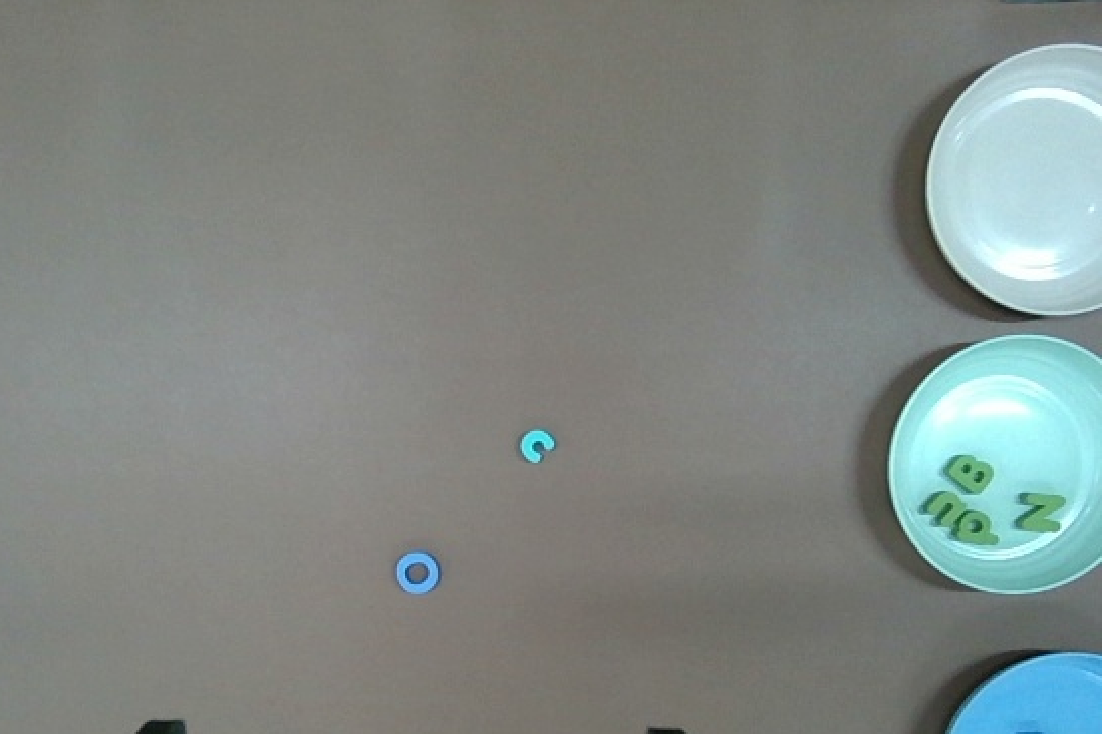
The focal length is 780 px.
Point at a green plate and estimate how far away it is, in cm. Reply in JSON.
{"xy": [996, 442], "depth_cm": 60.5}
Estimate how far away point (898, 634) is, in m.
0.620
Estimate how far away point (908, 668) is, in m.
0.622
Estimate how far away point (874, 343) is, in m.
0.606
